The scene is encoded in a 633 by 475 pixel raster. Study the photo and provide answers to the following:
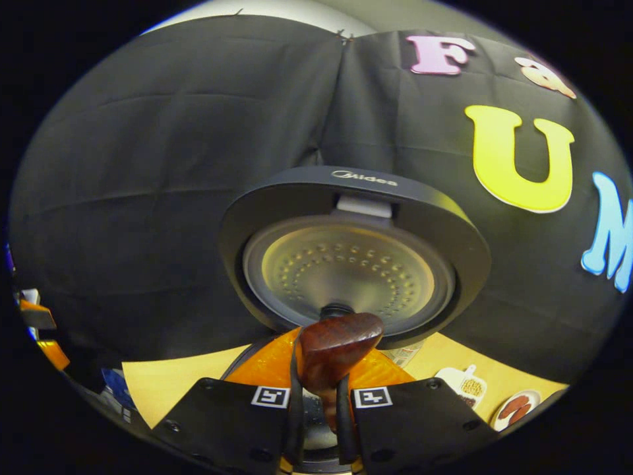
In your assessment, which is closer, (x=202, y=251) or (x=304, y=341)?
(x=304, y=341)

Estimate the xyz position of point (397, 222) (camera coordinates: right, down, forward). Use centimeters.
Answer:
(4.0, -0.8, 9.8)

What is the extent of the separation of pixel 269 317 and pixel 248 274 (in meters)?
0.07

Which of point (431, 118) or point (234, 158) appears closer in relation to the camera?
point (431, 118)

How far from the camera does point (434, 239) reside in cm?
10.1

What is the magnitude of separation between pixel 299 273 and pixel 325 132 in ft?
2.52

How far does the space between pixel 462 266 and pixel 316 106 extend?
2.735ft

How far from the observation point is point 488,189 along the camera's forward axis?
1.307 feet

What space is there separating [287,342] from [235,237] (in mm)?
83

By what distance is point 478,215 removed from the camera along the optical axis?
43.4 cm

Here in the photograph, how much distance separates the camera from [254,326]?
81.9 cm

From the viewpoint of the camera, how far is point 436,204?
88 millimetres

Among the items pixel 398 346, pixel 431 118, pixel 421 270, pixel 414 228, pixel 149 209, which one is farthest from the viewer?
pixel 149 209

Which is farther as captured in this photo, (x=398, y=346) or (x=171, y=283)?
(x=171, y=283)

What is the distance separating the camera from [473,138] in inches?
15.68

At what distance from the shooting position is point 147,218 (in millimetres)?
529

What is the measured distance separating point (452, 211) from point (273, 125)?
737 millimetres

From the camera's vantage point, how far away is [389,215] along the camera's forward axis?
0.10 meters

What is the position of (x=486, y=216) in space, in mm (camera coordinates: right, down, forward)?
(449, -66, 416)

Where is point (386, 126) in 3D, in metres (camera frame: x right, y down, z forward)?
(0.229, -0.416, 0.573)

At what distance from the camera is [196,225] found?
620 millimetres

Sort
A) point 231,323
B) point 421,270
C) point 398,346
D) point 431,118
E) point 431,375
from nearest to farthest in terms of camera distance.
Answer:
point 421,270 < point 398,346 < point 431,375 < point 431,118 < point 231,323

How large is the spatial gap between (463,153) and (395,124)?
243mm
